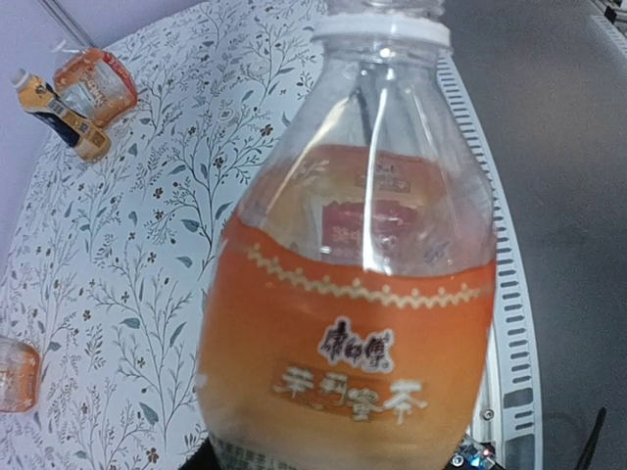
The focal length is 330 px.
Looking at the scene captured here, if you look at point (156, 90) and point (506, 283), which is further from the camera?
point (156, 90)

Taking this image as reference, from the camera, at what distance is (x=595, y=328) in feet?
0.75

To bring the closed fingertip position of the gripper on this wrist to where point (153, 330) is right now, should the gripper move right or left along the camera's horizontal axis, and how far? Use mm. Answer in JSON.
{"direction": "left", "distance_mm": 180}

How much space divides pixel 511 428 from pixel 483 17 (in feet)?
1.84

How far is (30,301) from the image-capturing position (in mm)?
420

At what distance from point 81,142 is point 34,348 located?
34.0 centimetres

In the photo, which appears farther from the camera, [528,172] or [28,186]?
[28,186]

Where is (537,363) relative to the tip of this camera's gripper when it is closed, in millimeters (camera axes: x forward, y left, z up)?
(142, -203, -67)

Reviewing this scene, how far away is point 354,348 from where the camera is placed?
0.04m

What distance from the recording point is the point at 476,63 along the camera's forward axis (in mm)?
378

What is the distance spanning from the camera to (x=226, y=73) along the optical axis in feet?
1.59

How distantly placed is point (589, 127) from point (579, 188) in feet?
0.33

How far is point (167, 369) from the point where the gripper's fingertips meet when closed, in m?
0.29

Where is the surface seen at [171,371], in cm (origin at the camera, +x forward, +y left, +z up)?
(31.8, 14.9, -15.2)

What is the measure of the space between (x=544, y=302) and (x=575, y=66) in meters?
0.36

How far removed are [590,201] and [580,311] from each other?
0.404 ft

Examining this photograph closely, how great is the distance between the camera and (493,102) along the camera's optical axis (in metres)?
0.35

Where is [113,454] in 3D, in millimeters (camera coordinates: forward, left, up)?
(292, 238, -271)

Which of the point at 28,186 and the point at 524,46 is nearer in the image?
the point at 524,46

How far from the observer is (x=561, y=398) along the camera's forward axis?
8.47 inches

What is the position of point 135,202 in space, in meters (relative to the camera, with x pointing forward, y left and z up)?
(0.426, 0.246, 0.040)

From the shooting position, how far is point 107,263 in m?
0.40

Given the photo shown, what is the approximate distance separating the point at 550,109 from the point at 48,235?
0.79m

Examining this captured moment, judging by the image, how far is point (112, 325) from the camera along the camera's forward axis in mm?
359

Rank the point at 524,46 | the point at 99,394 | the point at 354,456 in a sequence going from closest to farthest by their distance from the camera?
the point at 354,456
the point at 99,394
the point at 524,46

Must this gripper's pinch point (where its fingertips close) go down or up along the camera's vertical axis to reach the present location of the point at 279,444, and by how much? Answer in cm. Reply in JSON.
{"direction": "up", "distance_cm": 1.9}

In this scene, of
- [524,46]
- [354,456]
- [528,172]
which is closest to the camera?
[354,456]
